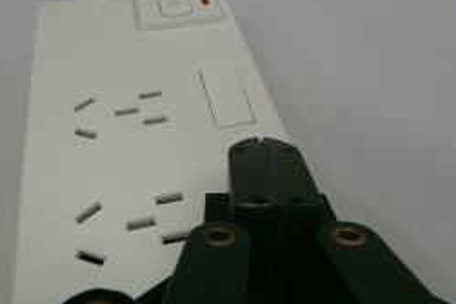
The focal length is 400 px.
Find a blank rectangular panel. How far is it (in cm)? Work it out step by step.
Position in the image: (226, 97)
Opposite edges: (207, 100), (243, 88)
Span in the image = √((243 − 207)² + (100 − 88)²) = 38 px
True span ≈ 1.4 cm
Distance from the camera = focal length × true span ÷ span in the image = 400 × 1.4 ÷ 38 = 14.7 cm
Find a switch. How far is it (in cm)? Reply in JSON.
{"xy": [173, 6], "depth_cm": 17.1}
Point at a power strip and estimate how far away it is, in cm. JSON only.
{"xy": [115, 166], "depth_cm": 12.2}
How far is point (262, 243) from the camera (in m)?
0.078
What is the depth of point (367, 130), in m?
0.165
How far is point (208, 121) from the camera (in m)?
0.134
